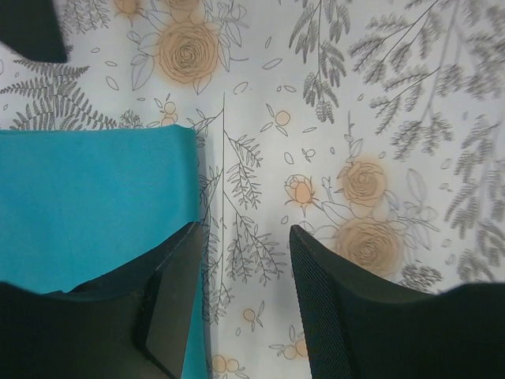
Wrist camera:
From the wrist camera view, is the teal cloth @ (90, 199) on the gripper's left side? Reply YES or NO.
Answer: YES
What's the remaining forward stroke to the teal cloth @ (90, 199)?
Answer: 1.7 inches from the fingertips.
